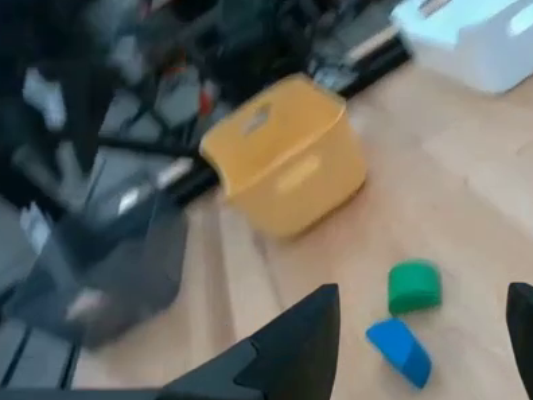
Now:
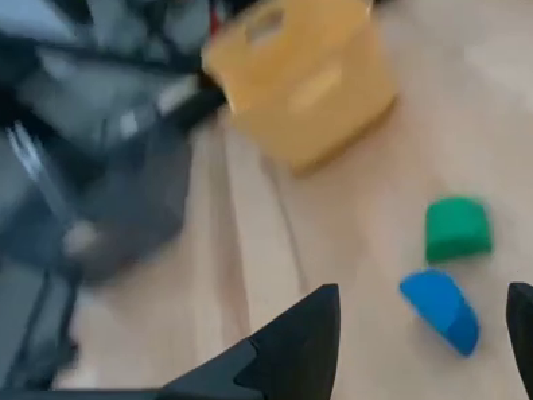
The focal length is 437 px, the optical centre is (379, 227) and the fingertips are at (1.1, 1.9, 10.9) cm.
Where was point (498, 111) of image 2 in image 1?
[448, 190]
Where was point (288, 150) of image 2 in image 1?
[275, 224]
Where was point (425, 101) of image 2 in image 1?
[389, 181]
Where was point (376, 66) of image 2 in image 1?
[349, 153]
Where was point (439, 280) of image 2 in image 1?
[398, 326]
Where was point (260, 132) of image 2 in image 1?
[251, 210]
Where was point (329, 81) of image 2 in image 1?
[311, 166]
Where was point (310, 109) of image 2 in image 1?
[295, 190]
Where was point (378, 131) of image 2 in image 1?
[350, 206]
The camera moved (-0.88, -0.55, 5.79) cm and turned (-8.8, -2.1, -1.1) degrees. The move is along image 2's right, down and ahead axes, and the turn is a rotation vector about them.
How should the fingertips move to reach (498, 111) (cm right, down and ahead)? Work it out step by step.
Same point in image 1: (448, 190)
Lens distortion: small
Corrected for the turn = (448, 190) rotated by (8.8, 2.1, 1.1) degrees = (468, 122)
Shift in x = 468 - 498 = -30 px
Pixels from centre = 468 - 379 = 89 px
Depth = (focal length * move right - pixels from centre * move ahead) / shift = (437 * (-0.88) - 89 * 5.79) / (-30) = (-384.56 - 515.31) / (-30) = -899.87 / (-30) = 30.0 cm
Right of the camera = (x - centre x) * depth / focal length = (498 - 379) * 30.0 / 437 = 8.2 cm
Down from the camera = (y - centre y) * depth / focal length = (111 - 227) * 30.0 / 437 = -8.0 cm
Offset = (right, down, depth) - fingertips = (8.2, -8.0, 30.0) - (1.1, 1.9, 10.9) = (7.1, -9.9, 19.1) cm
Between the fingers? no
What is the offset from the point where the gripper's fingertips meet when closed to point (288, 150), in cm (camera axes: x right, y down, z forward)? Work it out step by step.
Same point in image 1: (275, 224)
Lens distortion: small
Corrected for the turn = (275, 224) rotated by (8.8, 2.1, 1.1) degrees = (291, 155)
Shift in y = 155 - 150 = 5 px, too small to triangulate
Depth by eye ≈ 34.3 cm
Right of the camera = (x - centre x) * depth / focal length = (288 - 379) * 34.3 / 437 = -7.1 cm
Down from the camera = (y - centre y) * depth / focal length = (150 - 227) * 34.3 / 437 = -6.0 cm
Offset = (right, down, depth) - fingertips = (-7.1, -6.0, 34.3) - (1.1, 1.9, 10.9) = (-8.2, -7.9, 23.4) cm
Between the fingers? no
